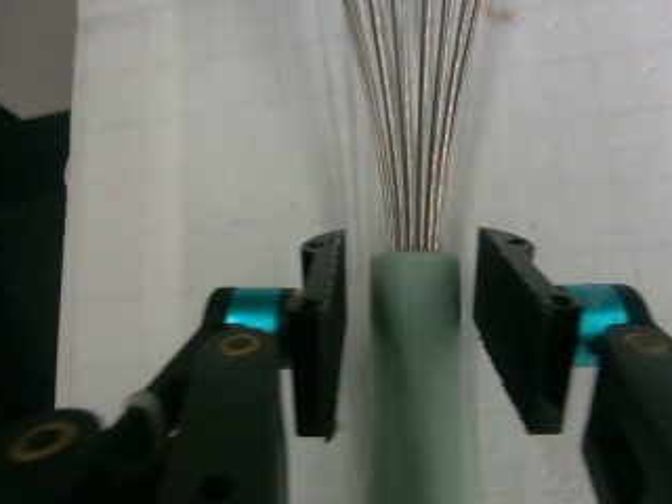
Question: Estimate how far from the lens the pale green handle @ column 414, row 355 is.
Answer: approximately 8.5 cm

Question: Okay, how far behind pixel column 614, row 274 does pixel column 24, row 248 sit?
Answer: approximately 18.4 cm

Question: In three-dimensional space, how far apart are the pale green handle @ column 414, row 355 and pixel column 584, row 196?
Answer: approximately 7.6 cm

Question: Which is nearer in depth, pixel column 475, row 372 or pixel column 299, row 337?
Answer: pixel column 299, row 337

